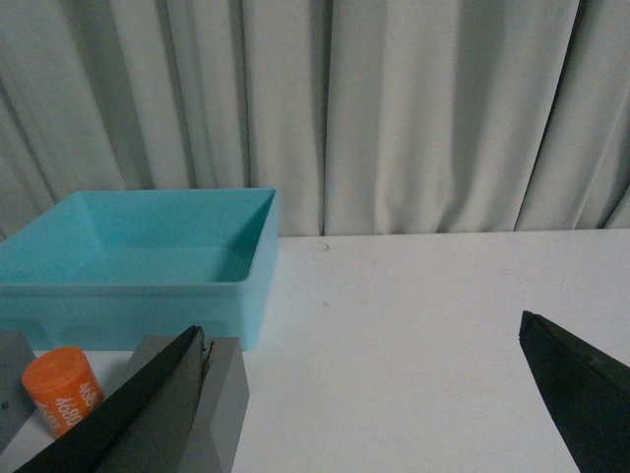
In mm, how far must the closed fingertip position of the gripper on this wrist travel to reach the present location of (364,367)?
350

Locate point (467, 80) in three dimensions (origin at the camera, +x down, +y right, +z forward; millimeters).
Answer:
(-224, 211, 542)

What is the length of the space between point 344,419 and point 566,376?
1.061ft

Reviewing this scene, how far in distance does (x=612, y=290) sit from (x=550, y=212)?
166 mm

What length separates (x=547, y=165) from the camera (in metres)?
0.595

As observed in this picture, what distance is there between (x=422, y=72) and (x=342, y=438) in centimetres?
46.1

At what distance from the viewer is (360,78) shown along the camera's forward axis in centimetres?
50.9

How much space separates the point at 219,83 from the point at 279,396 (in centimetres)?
40.0

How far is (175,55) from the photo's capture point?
1.749 feet

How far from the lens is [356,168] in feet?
1.935

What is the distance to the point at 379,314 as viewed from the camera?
19.65 inches

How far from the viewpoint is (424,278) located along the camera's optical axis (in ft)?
1.842

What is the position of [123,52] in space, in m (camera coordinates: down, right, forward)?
(-0.239, -0.243, 0.492)

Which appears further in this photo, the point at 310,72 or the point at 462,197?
the point at 462,197

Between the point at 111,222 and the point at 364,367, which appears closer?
the point at 364,367

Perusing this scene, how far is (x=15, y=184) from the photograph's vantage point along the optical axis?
612mm

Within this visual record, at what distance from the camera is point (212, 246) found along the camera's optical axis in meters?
0.638

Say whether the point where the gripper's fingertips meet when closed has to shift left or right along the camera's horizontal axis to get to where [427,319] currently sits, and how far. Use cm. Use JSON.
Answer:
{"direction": "right", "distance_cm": 13.2}

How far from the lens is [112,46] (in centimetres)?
51.9

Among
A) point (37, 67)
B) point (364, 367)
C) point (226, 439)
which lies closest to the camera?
point (226, 439)

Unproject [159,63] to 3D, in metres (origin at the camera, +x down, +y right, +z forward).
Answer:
(-0.237, -0.207, 0.518)

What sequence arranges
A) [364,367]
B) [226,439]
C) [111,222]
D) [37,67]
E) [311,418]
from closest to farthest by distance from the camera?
1. [226,439]
2. [311,418]
3. [364,367]
4. [37,67]
5. [111,222]

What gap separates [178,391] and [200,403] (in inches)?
9.35

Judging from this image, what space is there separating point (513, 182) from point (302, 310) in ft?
1.282

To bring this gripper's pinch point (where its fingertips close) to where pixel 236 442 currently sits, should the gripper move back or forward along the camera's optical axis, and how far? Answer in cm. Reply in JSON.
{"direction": "forward", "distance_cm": 25.1}

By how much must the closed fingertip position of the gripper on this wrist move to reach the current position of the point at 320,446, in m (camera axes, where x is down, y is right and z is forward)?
(0.163, -0.004, 0.251)

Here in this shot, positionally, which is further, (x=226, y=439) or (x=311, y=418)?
(x=311, y=418)
